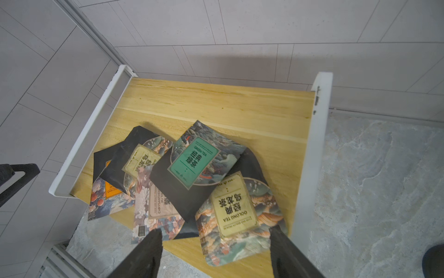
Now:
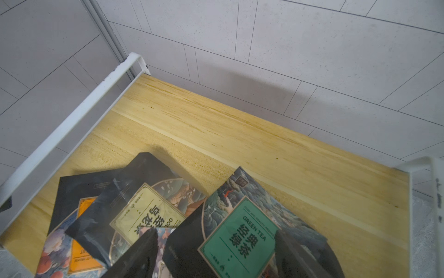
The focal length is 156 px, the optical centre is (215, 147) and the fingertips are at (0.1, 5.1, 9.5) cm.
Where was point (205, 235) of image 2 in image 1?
[171, 161]
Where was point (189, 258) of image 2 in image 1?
[164, 175]
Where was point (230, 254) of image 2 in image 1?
[185, 167]
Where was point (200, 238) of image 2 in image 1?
[169, 163]
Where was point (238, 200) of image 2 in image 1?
[192, 139]
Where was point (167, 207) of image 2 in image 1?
[152, 154]
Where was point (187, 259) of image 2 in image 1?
[162, 175]
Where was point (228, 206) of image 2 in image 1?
[186, 144]
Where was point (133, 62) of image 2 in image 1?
[122, 71]
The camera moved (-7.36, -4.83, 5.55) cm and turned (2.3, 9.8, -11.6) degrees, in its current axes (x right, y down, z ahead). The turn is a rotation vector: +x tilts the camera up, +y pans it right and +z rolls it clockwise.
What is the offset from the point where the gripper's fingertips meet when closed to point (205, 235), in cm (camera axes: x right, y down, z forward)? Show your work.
Same point in image 1: (171, 161)
Lens distortion: small
Corrected for the turn = (171, 161) rotated by (-2.3, -9.8, 11.6) degrees = (138, 156)
Shift in y = 156 - 235 = -79 px
Pixels from centre = 156 - 147 = 9 px
Depth = (focal length * move down - pixels from centre * move ahead) / shift = (156 * (-4.83) - 9 * 5.55) / (-79) = (-753.48 - 49.95) / (-79) = -803.43 / (-79) = 10.2 cm
Right of the camera: about -0.7 cm
Down from the camera: about 5.3 cm
Offset = (right, down, depth) - fingertips = (-0.7, 5.3, 10.2) - (0.1, 5.1, 9.5) = (-0.8, 0.2, 0.7) cm
Between the fingers? yes
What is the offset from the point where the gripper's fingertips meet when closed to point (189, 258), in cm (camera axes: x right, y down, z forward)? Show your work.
Same point in image 1: (164, 175)
Lens distortion: small
Corrected for the turn = (164, 175) rotated by (-2.3, -9.8, 11.6) degrees = (126, 169)
Shift in y = 169 - 258 = -89 px
Pixels from centre = 169 - 147 = 22 px
Depth = (focal length * move down - pixels from centre * move ahead) / shift = (156 * (-4.83) - 22 * 5.55) / (-89) = (-753.48 - 122.1) / (-89) = -875.58 / (-89) = 9.8 cm
Right of the camera: about -1.6 cm
Down from the camera: about 6.5 cm
Offset = (right, down, depth) - fingertips = (-1.6, 6.5, 9.8) - (0.1, 5.1, 9.5) = (-1.7, 1.4, 0.3) cm
Between the fingers? maybe
